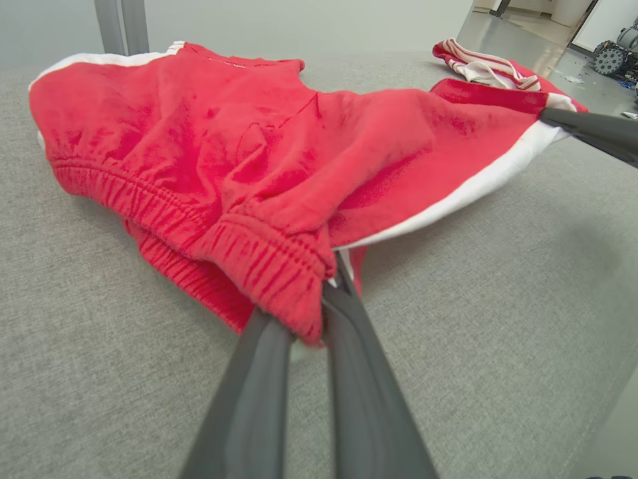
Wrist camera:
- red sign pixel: not found
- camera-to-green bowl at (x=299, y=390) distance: green bowl not found
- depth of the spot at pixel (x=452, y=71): 20 inches
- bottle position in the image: can't see any bottle
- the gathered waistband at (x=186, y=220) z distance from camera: 5 inches
